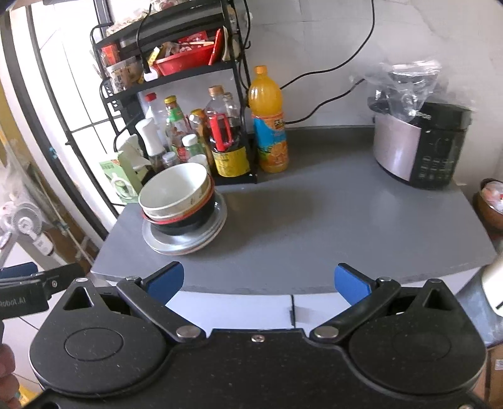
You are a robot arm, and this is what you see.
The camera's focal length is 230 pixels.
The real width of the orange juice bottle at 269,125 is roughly 0.074 m.
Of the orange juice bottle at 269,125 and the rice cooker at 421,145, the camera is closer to the rice cooker.
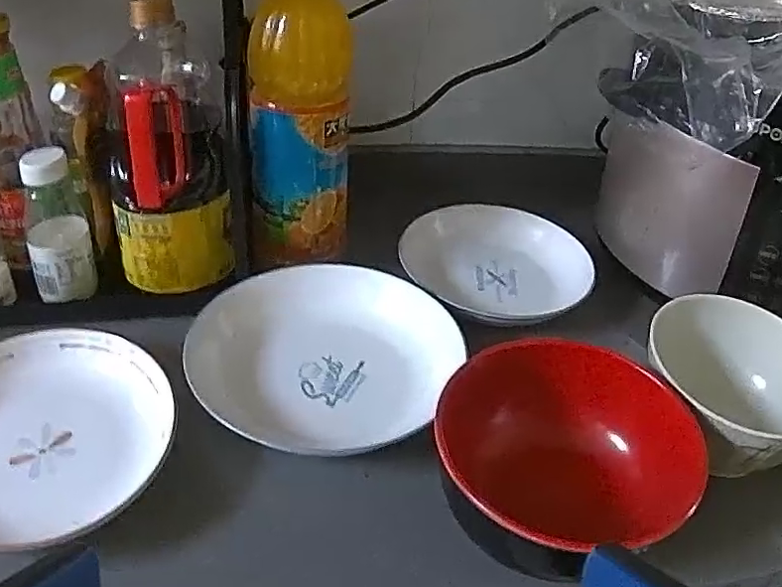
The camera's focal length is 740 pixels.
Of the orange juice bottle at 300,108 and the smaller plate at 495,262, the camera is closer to the orange juice bottle.
